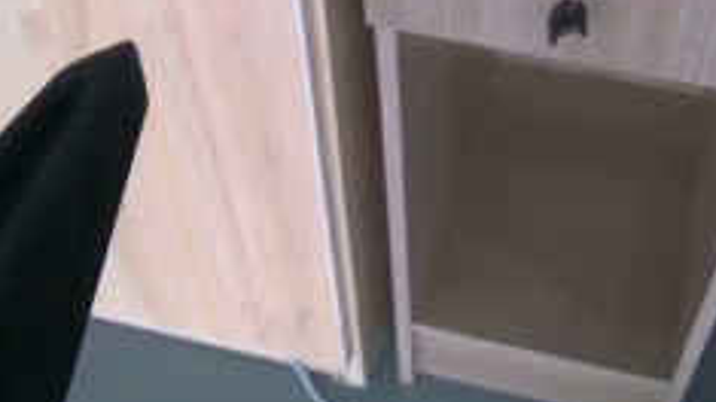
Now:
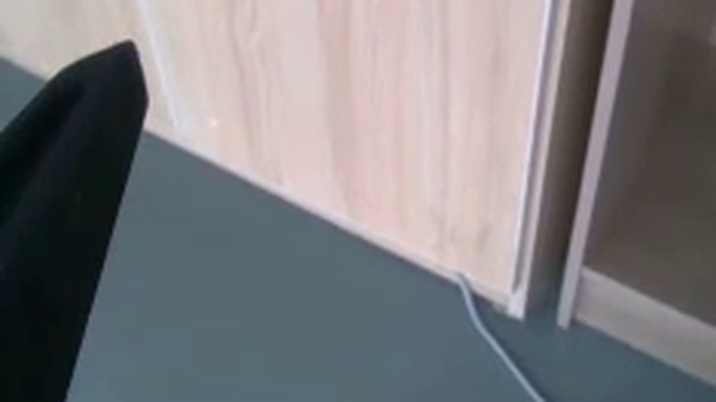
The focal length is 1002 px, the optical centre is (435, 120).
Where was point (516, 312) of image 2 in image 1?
[356, 380]
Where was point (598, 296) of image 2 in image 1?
[435, 348]
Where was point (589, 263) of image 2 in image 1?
[418, 320]
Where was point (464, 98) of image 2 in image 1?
[246, 192]
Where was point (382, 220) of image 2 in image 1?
[194, 322]
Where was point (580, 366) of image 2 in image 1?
out of view
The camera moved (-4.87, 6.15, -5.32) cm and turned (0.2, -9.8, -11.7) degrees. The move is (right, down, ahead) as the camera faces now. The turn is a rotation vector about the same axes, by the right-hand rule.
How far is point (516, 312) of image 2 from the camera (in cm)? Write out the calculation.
Same point in image 1: (356, 380)
Lens distortion: small
Without the rotation = (356, 380) rotated by (-0.2, 9.8, 11.7) degrees = (475, 379)
Shift in y = 379 - 312 = 67 px
Pixels from centre = 379 - 120 = 259 px
Depth = (focal length * move down - pixels from centre * move ahead) / shift = (1002 * 6.15 - 259 * (-5.32)) / 67 = (6162.3 - (-1377.88)) / 67 = 7540.18 / 67 = 112.5 cm
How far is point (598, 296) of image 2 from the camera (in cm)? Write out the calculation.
Same point in image 1: (435, 348)
Lens distortion: small
Without the rotation = (435, 348) rotated by (-0.2, 9.8, 11.7) degrees = (559, 367)
Shift in y = 367 - 296 = 71 px
Pixels from centre = 367 - 120 = 247 px
Depth = (focal length * move down - pixels from centre * move ahead) / shift = (1002 * 6.15 - 247 * (-5.32)) / 71 = (6162.3 - (-1314.04)) / 71 = 7476.34 / 71 = 105.3 cm
